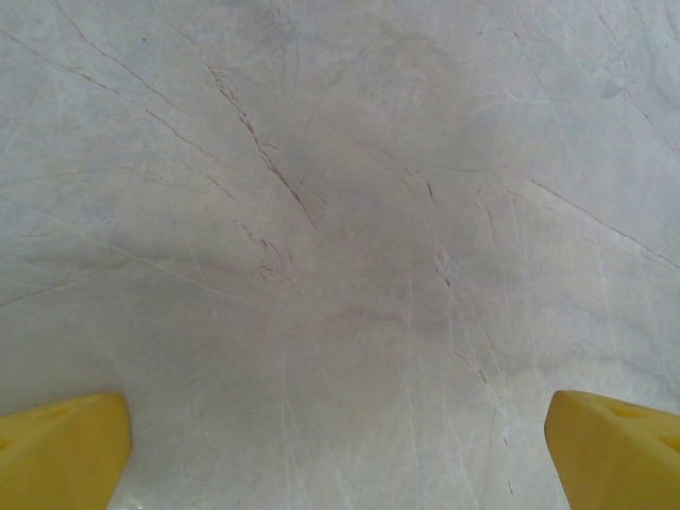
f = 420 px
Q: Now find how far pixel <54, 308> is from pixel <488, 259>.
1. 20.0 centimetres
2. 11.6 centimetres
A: 2
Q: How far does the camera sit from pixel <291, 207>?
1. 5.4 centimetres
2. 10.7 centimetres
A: 2
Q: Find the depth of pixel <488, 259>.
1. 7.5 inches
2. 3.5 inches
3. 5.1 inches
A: 3
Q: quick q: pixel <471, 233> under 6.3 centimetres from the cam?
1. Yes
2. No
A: 2
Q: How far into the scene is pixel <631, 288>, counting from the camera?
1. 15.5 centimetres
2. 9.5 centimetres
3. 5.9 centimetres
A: 1
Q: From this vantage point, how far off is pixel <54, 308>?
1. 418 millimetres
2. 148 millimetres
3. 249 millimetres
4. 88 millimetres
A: 4
